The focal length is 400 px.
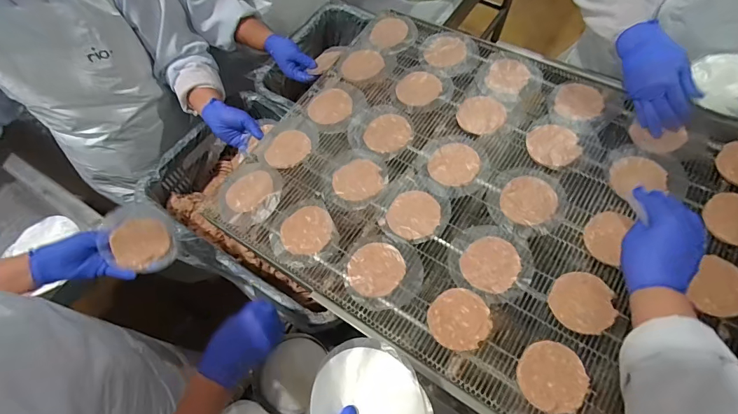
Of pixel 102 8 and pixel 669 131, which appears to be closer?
pixel 669 131

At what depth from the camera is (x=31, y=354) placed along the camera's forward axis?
1.504 ft

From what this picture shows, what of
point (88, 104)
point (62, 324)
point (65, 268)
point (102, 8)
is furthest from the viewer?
point (88, 104)

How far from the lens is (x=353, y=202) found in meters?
0.68

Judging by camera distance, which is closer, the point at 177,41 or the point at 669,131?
the point at 669,131

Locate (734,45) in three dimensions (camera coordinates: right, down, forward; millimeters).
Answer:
(603, -266, 667)

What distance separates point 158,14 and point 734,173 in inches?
42.12

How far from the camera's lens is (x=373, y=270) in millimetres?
620

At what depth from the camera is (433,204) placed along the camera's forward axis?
661mm

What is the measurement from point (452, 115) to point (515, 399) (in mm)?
477

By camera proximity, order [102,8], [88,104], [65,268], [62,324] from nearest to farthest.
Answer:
[62,324], [65,268], [102,8], [88,104]

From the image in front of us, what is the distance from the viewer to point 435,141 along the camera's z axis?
72.3 centimetres

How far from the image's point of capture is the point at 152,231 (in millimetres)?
679

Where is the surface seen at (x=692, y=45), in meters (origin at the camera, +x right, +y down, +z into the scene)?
(0.557, -0.278, 0.696)

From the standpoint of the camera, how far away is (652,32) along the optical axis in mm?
648

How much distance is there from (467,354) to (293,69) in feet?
2.23

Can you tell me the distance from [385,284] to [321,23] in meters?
0.81

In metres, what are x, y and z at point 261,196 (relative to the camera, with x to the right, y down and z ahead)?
(-0.187, -0.018, 0.703)

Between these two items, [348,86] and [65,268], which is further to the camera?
[348,86]

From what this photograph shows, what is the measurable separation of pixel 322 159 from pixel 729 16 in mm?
689

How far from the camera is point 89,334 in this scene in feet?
1.89

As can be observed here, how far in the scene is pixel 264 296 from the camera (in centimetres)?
76.2

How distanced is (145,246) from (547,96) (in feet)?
2.49
